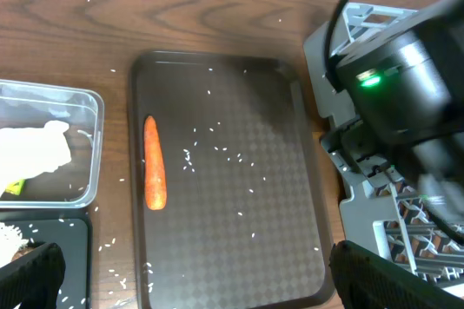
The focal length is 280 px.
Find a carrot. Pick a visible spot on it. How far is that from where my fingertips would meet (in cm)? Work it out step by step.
Where the fingertips would meet: pixel (195, 256), depth ≈ 9.5 cm
Carrot: pixel (155, 179), depth ≈ 37.8 cm
Forward = object depth − fingertip depth = 37.8 − 9.5 = 28.3 cm
Right of the fingertips ≈ -5.7 cm
Down from the fingertips ≈ -0.3 cm
Distance = √(forward² + right² + down²) = √(28.3² + (-5.7)² + (-0.3)²) = 28.9 cm
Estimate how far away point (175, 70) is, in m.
0.456
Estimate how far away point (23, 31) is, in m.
0.412
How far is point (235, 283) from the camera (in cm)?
39.4
